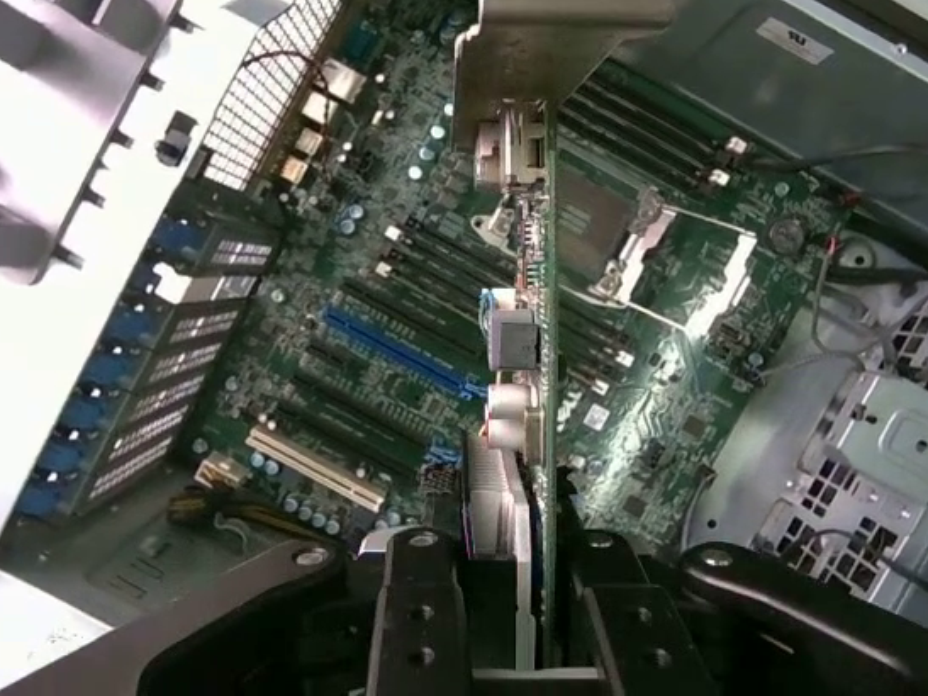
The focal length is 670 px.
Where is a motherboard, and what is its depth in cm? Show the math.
Location: (677, 267)
Edges: (260, 192), (729, 435)
Size in pixels = sqrt((729 - 260)^2 + (435 - 192)^2) = 528 px
Physical size: about 30.5 cm
Distance = focal length * physical size / size in pixels = 670 * 30.5 / 528 = 38.7 cm
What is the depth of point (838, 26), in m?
0.241
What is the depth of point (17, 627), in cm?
25.0
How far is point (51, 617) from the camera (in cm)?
25.1
